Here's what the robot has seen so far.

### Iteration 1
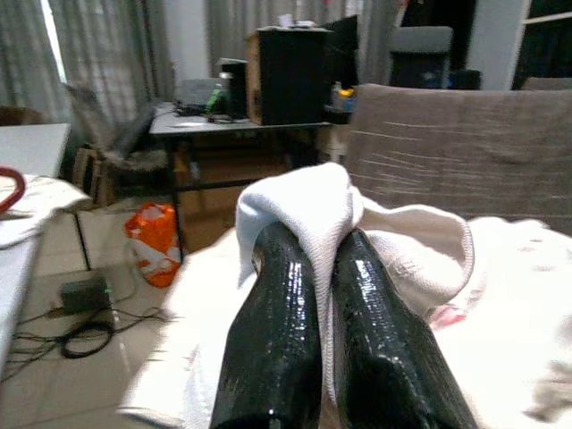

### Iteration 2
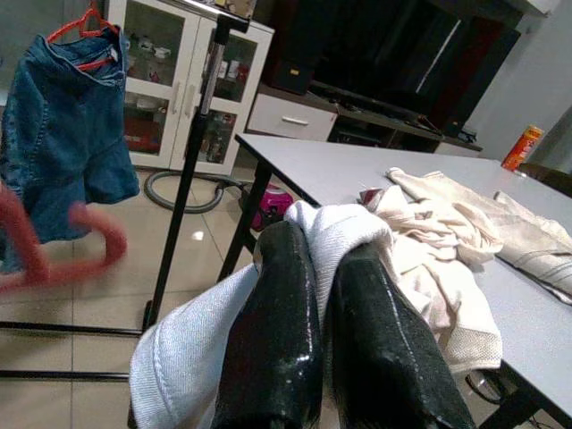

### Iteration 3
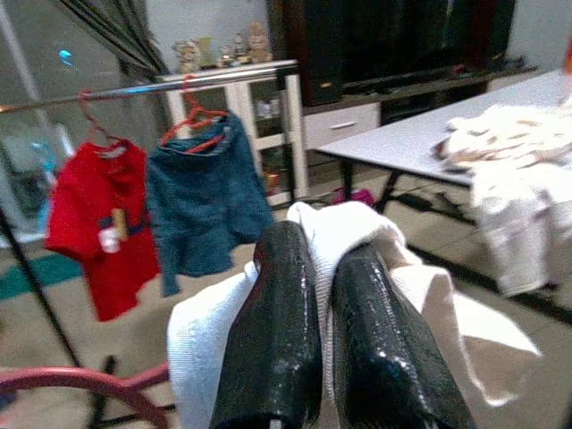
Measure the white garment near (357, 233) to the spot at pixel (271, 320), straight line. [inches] Around 1.3 in.
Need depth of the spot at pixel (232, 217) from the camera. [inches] Around 37.4 in.
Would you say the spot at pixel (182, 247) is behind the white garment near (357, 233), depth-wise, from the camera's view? Yes.
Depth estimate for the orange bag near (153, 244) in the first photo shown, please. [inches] Around 55.1 in.
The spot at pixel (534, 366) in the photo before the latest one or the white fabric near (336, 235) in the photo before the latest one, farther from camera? The spot at pixel (534, 366) in the photo before the latest one.
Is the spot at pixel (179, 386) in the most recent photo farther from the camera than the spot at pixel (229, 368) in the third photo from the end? Yes.
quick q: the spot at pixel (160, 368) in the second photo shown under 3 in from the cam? No.
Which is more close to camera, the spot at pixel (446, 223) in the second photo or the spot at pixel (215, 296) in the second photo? The spot at pixel (215, 296) in the second photo.
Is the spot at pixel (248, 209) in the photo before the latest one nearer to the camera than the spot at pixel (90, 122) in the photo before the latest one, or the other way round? The spot at pixel (90, 122) in the photo before the latest one.
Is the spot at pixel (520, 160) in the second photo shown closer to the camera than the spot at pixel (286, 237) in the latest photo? No.
